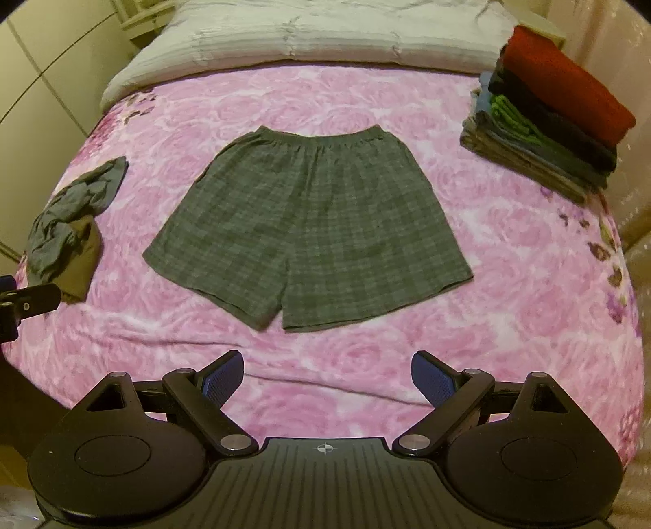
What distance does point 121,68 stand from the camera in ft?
4.274

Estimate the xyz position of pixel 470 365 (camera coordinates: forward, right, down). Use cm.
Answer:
(37.2, 19.4, 10.5)

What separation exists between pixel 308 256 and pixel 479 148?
40.7 cm

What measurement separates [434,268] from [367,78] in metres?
0.541

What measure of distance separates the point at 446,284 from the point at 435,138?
0.327 metres

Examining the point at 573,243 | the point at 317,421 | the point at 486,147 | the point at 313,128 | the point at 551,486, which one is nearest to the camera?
the point at 551,486

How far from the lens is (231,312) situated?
0.436 m

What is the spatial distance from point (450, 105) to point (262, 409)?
0.724m

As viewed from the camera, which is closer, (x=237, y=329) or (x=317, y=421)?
(x=317, y=421)

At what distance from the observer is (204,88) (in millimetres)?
687

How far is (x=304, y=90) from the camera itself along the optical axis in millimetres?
631

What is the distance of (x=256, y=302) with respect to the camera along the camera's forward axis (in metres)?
0.435

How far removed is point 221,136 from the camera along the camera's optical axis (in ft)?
1.937

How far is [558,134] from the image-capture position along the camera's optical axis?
14.59 inches

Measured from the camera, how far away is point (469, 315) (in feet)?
1.325

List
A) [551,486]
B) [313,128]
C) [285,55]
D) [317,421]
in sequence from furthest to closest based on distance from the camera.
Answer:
[285,55]
[313,128]
[317,421]
[551,486]

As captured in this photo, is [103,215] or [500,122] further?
[103,215]

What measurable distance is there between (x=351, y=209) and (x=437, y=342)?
0.820 ft

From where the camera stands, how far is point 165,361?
0.403m

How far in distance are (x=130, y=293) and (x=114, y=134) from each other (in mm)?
580

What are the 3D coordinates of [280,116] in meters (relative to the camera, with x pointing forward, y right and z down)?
(0.599, -0.103, -0.378)

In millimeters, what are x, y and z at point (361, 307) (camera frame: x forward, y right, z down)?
(425, 49, 28)

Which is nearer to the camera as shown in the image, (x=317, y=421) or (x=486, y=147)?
(x=317, y=421)
